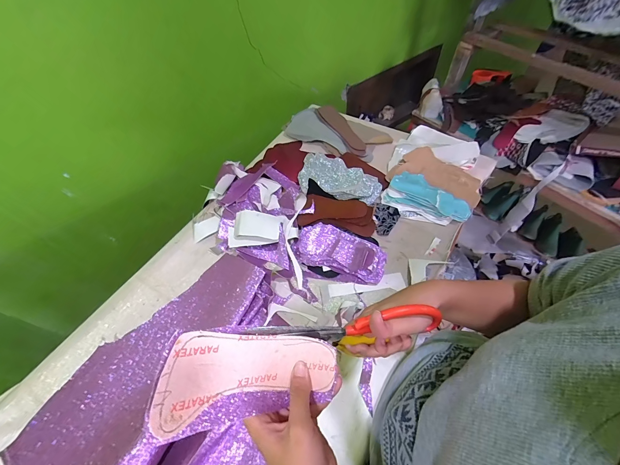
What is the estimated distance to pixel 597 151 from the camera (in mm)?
846

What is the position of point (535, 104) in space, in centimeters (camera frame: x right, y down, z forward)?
(83.6, -47.6, 104.5)

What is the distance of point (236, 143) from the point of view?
1.174m

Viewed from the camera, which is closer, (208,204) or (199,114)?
(208,204)

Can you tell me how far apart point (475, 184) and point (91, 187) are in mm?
1189

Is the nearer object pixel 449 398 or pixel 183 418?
pixel 183 418

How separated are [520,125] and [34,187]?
155.7 cm

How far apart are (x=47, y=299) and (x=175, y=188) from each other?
2.073ft

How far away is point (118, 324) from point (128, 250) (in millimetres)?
662

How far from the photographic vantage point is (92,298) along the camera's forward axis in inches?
46.41

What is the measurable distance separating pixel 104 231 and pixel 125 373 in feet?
2.484

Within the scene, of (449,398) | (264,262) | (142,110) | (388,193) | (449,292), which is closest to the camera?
(449,398)

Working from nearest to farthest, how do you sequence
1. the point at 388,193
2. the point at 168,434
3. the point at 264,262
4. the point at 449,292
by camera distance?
the point at 168,434, the point at 449,292, the point at 264,262, the point at 388,193

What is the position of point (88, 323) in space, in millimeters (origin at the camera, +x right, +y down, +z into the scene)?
(-474, 195, 605)

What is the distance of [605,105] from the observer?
3.226 ft

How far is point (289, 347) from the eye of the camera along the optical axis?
0.277 metres

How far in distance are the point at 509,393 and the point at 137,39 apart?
47.40 inches

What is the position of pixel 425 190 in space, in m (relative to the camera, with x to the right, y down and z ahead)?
(0.293, -0.108, 0.717)

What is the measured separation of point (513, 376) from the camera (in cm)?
22.9

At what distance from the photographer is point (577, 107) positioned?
100.6 cm

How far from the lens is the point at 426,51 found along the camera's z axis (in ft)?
5.041

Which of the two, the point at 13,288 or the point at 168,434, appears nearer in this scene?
the point at 168,434

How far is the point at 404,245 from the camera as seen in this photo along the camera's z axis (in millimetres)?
672
